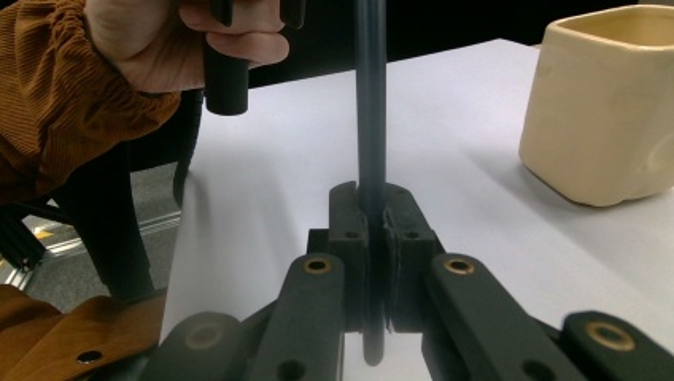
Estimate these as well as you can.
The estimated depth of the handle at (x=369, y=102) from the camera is 0.080 m.
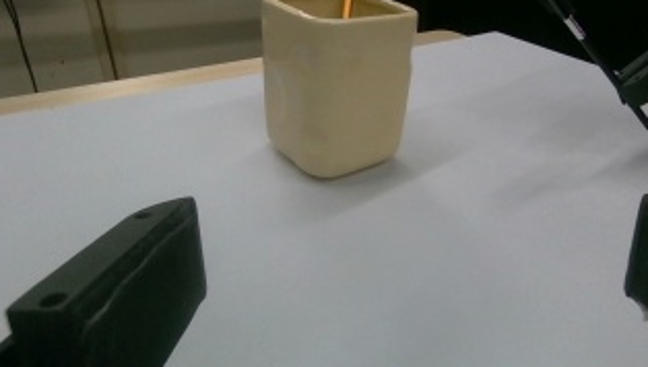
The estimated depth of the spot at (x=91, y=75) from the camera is 1.392 m.
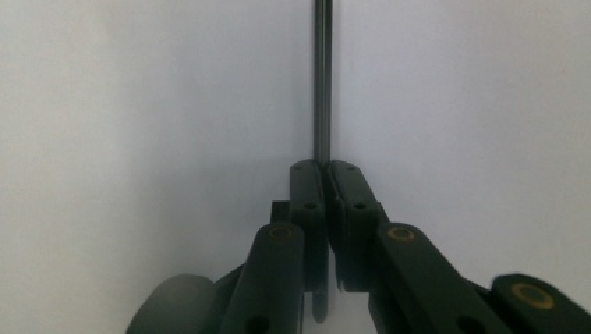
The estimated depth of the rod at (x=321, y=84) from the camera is 0.104 m.
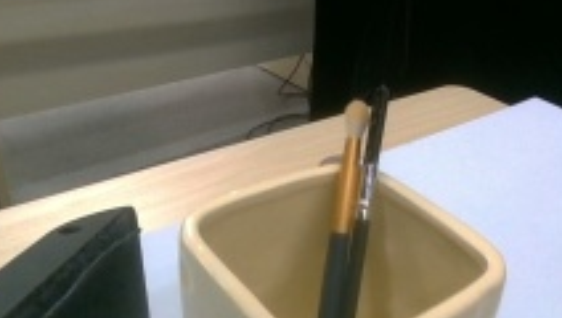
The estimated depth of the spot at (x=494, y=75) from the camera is 1.299 m.
